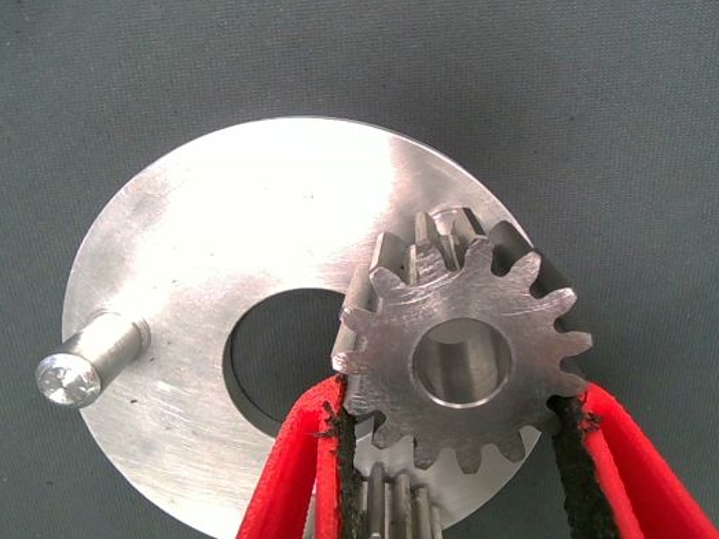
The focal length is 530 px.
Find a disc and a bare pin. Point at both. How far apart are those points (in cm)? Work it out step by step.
Disc: at (209, 270), depth ≈ 13.6 cm
Bare pin: at (87, 359), depth ≈ 11.8 cm
Offset in the image plane ≈ 2.9 cm
Depth offset = 13.6 - 11.8 = 1.8 cm
Distance = sqrt(offset in the image plane^2 + depth offset^2) = sqrt(2.9^2 + 1.8^2) = 3.4 cm
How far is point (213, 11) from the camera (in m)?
0.124
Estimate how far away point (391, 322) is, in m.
0.080
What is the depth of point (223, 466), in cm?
15.7
